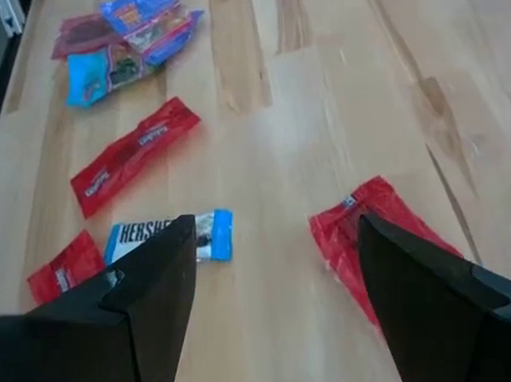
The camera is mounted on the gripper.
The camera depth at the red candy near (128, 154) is 30 centimetres.
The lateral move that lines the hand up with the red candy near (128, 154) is 11 centimetres left.
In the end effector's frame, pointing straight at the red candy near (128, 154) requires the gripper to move down.
